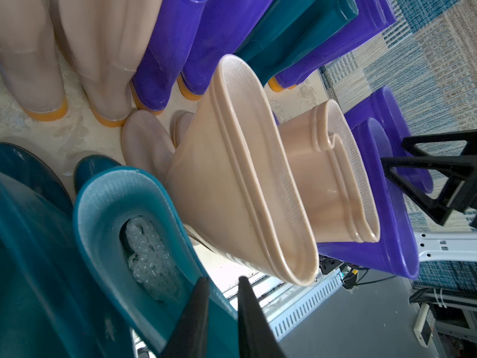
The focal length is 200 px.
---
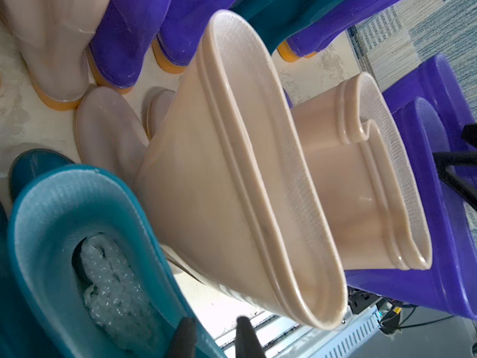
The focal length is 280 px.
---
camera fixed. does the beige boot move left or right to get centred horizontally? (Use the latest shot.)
Left.
